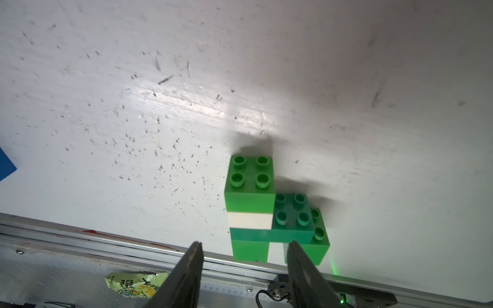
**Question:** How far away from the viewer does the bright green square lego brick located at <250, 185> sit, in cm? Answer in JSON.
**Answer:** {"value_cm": 11.0}

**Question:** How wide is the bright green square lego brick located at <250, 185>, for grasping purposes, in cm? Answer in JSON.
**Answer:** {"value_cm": 3.1}

